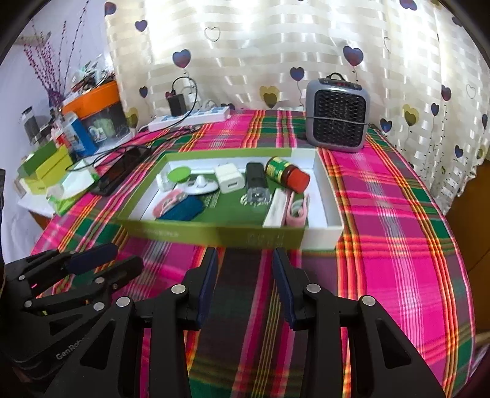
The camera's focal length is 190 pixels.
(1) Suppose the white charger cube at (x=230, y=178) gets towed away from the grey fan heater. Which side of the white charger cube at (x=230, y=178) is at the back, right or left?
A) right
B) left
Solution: A
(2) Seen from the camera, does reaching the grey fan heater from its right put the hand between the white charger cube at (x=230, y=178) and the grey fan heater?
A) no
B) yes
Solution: A
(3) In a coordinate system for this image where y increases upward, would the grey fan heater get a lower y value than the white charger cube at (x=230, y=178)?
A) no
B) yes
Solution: A
